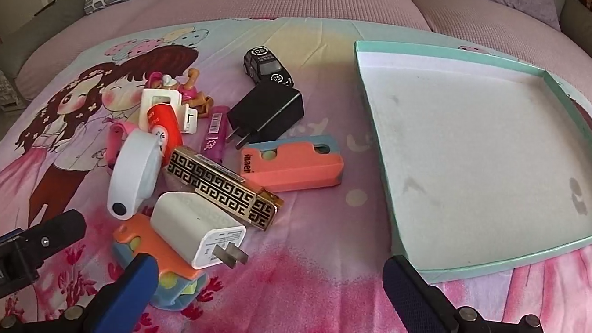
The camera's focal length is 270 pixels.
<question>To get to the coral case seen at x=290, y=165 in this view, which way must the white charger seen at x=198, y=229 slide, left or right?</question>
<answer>right</answer>
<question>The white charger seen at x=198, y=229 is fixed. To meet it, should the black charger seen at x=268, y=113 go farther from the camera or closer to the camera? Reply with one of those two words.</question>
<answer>closer</answer>
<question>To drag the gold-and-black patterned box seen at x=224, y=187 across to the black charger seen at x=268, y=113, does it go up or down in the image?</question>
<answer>up</answer>
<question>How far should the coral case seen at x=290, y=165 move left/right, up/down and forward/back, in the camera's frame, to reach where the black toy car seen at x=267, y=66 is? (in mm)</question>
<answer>left 16, up 99, forward 68</answer>
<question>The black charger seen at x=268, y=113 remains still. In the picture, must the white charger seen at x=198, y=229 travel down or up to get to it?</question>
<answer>up</answer>
